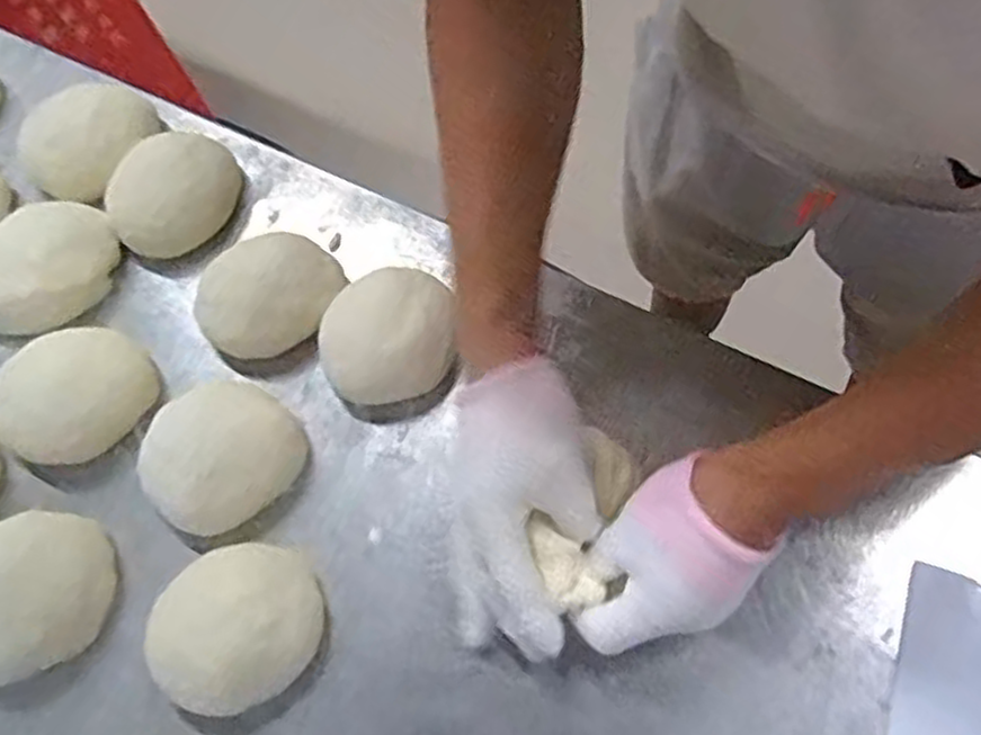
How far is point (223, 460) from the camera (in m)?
0.499
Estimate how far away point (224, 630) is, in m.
0.445
